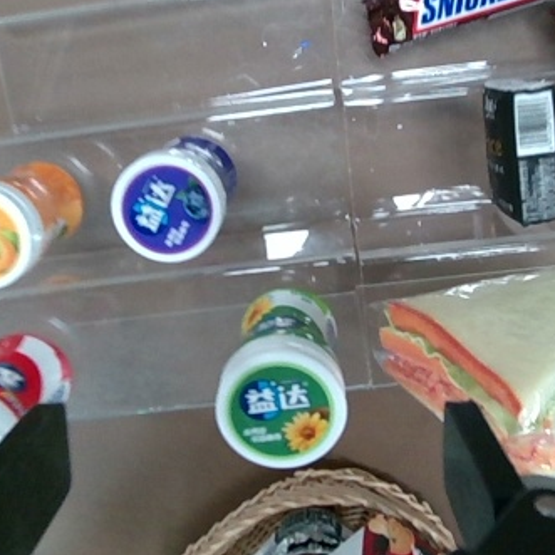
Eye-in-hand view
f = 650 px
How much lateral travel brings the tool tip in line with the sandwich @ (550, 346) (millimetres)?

right: 113 millimetres

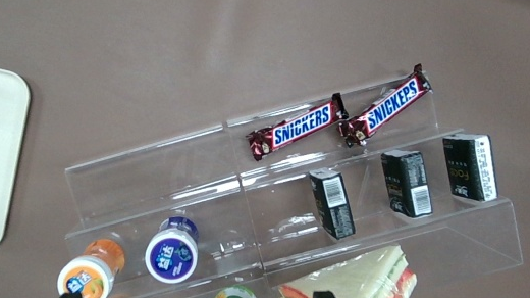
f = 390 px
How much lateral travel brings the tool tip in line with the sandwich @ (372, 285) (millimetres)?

right: 150 millimetres

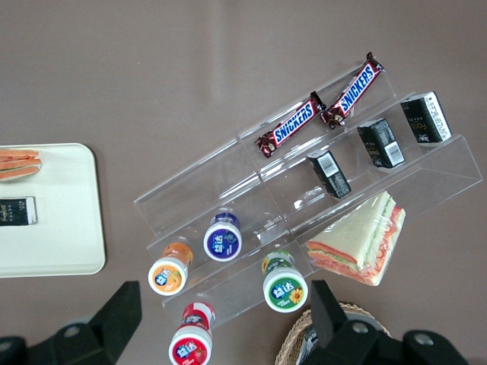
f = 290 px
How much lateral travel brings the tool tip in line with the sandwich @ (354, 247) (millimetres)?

right: 139 millimetres

